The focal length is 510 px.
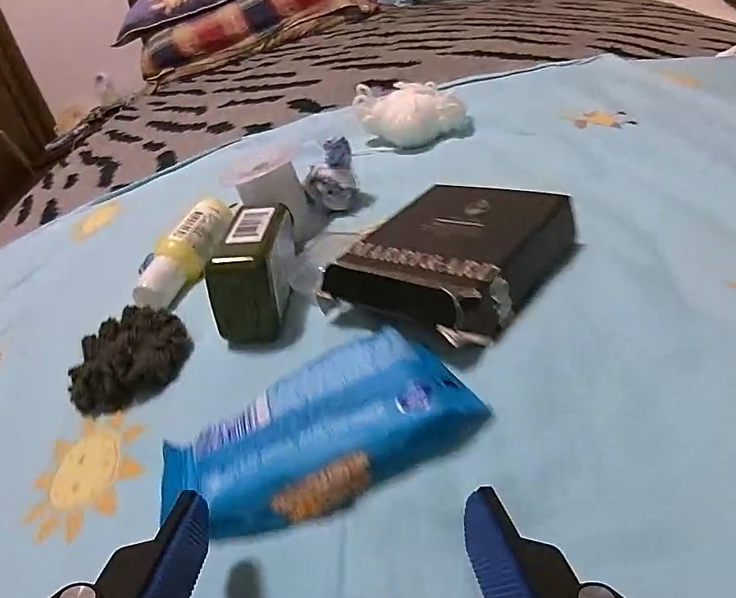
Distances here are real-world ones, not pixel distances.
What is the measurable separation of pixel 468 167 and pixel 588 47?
388 mm

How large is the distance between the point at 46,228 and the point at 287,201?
41.4cm

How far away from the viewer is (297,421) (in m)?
0.137

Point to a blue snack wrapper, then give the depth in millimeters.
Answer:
(326, 436), 132 millimeters

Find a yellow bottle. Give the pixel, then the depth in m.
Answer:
(187,243), 0.272 m

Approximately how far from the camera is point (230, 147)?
0.483 m

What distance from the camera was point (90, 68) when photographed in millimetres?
1622

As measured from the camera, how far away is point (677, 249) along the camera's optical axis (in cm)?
17.2

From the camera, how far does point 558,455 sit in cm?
12.1

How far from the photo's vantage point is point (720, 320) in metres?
0.137

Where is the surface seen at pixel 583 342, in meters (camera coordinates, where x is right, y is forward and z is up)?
(0.069, 0.150, -0.012)

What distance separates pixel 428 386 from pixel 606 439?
0.170 ft

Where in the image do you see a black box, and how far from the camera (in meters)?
[457, 247], 0.178 meters

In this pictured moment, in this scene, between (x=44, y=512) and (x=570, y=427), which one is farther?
(x=44, y=512)

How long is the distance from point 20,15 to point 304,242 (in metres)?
2.140

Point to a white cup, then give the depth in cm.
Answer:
[273,178], 25.7 cm

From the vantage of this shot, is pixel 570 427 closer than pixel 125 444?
Yes

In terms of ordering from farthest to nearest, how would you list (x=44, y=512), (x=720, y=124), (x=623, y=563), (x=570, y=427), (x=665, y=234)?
(x=720, y=124), (x=665, y=234), (x=44, y=512), (x=570, y=427), (x=623, y=563)

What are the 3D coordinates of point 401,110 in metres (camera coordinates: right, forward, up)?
(0.023, 0.312, 0.122)

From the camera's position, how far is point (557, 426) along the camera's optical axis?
5.06 inches

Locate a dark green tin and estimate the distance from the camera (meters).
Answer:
[252,272], 0.190 meters

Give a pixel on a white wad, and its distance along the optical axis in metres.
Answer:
(412, 112), 0.309 metres

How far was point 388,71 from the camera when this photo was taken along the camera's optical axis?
1.877 feet
